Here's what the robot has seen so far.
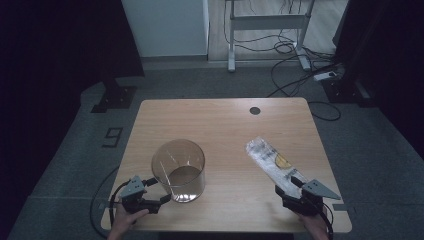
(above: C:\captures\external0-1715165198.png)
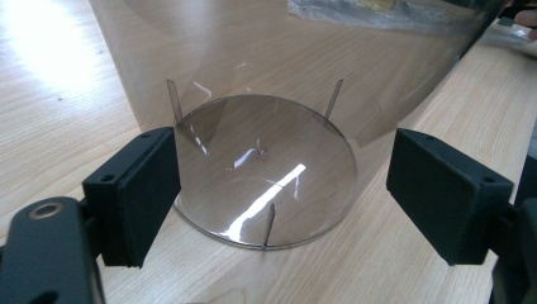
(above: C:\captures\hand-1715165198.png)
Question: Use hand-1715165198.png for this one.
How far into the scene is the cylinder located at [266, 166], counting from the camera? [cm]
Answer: 19.5

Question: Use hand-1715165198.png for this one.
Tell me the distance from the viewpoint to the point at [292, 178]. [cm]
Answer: 18.9

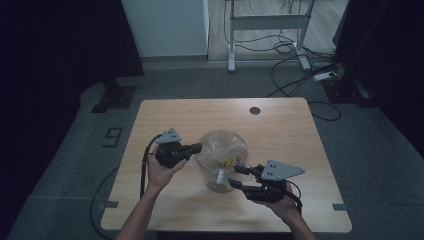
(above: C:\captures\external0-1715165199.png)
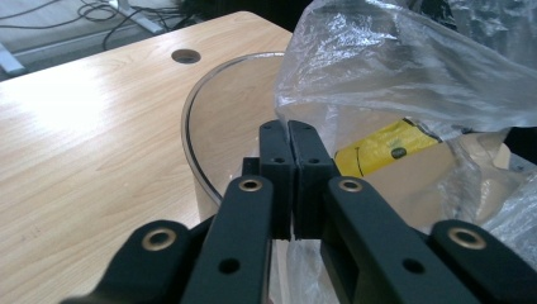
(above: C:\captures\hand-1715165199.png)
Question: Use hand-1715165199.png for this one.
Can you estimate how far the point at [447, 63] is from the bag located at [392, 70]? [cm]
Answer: 2.8

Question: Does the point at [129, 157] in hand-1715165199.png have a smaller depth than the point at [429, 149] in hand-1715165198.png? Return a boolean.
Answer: False

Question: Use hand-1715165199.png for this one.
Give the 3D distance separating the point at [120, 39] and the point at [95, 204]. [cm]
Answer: 161.1

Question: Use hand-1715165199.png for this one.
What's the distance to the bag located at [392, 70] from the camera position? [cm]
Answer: 14.4

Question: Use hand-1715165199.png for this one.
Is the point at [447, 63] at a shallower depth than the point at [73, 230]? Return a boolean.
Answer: True

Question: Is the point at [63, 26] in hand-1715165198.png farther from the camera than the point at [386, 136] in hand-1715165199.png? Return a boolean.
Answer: True

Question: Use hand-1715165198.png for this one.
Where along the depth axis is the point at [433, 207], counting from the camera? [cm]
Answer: 8.2

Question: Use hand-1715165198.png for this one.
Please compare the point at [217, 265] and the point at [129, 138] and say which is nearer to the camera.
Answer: point at [217, 265]

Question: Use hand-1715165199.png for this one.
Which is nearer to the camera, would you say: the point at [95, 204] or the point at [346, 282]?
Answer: point at [346, 282]

